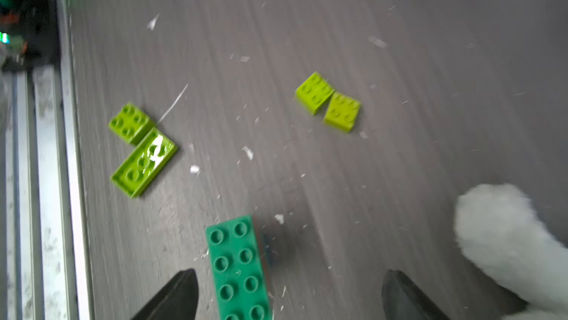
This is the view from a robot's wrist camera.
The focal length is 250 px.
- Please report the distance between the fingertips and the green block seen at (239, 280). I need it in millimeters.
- 83mm
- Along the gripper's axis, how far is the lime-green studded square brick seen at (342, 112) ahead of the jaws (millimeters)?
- 198mm
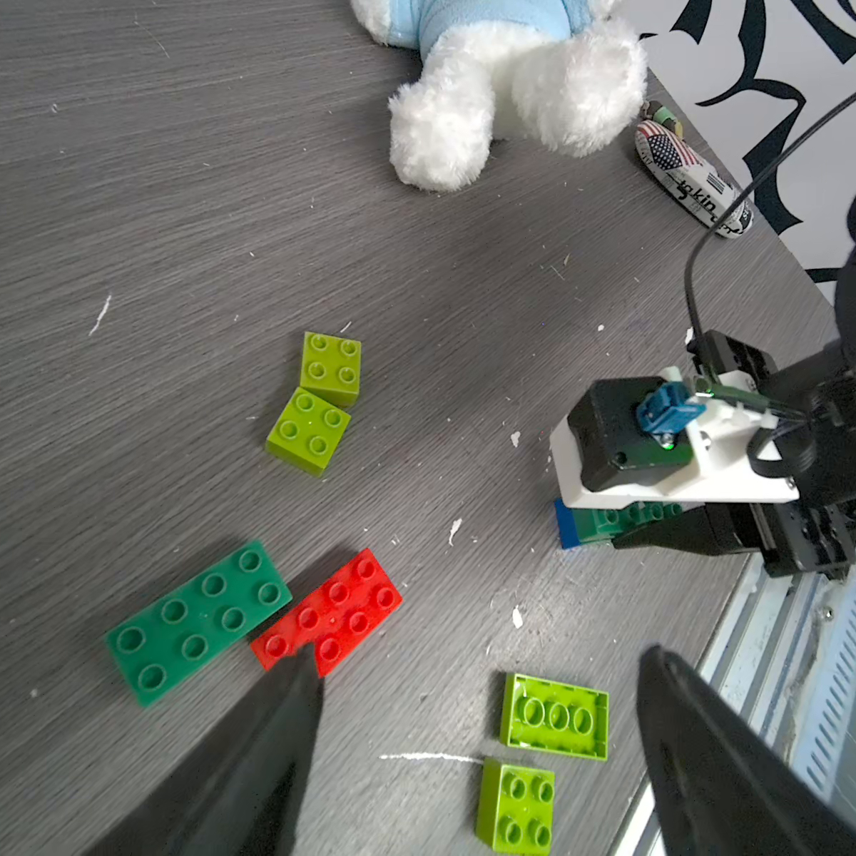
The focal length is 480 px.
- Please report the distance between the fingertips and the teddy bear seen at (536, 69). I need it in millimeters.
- 359mm
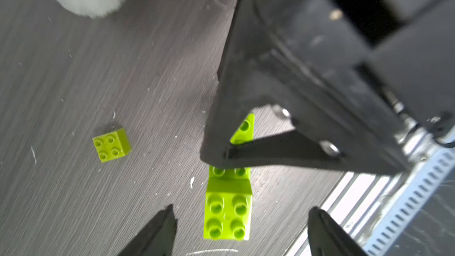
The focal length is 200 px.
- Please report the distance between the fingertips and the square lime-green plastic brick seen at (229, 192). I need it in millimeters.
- 32mm
